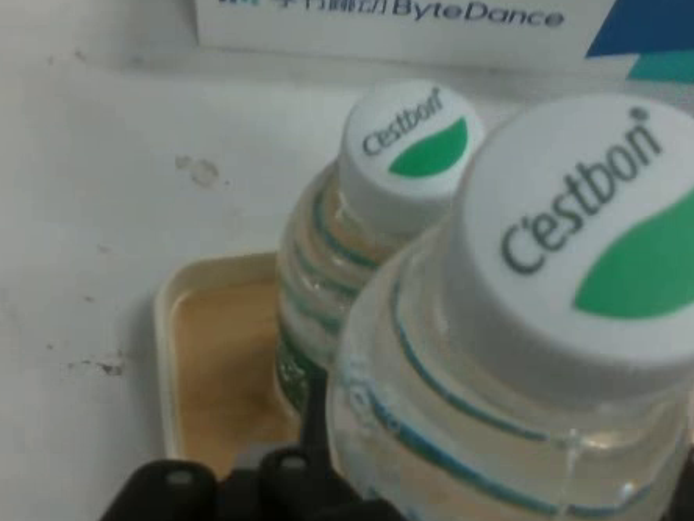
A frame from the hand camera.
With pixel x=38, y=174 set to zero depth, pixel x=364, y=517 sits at -29 cm.
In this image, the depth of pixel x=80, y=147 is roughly 41 cm.
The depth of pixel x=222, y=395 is 37 cm.
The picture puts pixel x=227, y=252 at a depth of 40 cm.
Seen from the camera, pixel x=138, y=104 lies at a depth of 43 cm.
